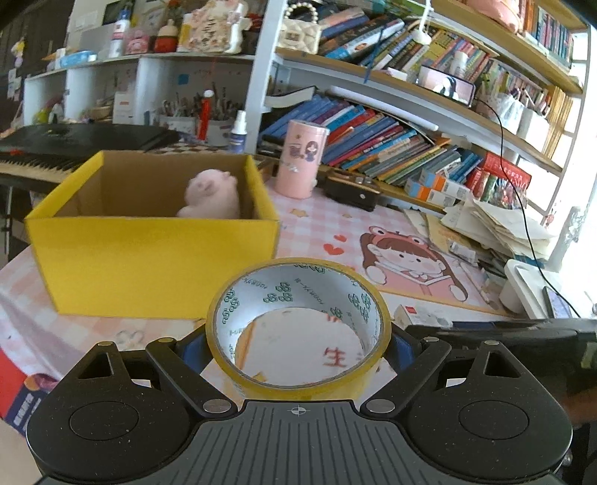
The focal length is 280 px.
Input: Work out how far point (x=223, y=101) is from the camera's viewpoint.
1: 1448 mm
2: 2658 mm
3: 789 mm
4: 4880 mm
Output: 3
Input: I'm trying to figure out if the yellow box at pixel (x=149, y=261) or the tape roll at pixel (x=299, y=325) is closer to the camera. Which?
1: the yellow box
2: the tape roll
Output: 1
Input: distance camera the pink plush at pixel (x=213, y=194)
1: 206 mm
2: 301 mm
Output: 2
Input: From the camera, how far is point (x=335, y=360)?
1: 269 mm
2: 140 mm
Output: 1
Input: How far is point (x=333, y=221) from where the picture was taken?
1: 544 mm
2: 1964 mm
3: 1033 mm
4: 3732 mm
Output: 1
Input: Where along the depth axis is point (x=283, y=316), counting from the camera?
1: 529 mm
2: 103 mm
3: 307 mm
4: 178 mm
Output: 3
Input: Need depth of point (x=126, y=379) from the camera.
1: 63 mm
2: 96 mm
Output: 1
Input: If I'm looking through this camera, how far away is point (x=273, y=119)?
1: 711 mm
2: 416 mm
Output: 1
